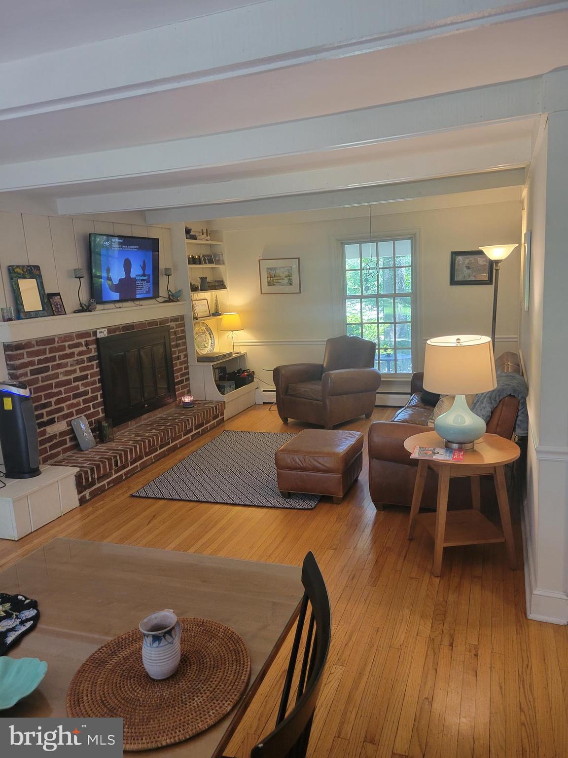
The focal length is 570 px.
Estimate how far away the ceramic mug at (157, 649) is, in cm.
120.6
